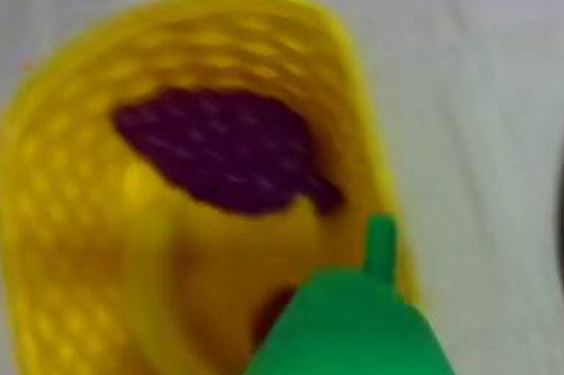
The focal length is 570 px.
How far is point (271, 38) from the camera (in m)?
0.275
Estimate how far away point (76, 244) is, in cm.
29.5
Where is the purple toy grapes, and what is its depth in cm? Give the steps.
Position in the image: (227, 150)
Edge pixels: (227, 90), (227, 211)
Size in pixels = 211 − 90 = 121 px
Actual size ≈ 7.0 cm
Distance = focal length × actual size / size in pixels = 570 × 7.0 / 121 = 33.0 cm
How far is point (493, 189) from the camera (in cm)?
32.5
